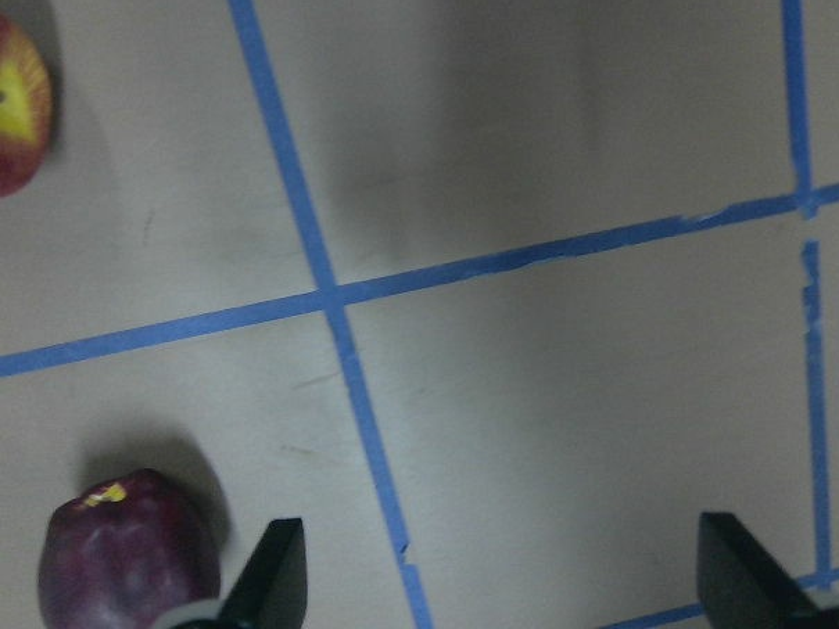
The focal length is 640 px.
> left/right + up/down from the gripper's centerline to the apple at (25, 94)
Left: 17.3 cm / up: 12.5 cm
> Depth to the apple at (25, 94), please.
~24.2 cm
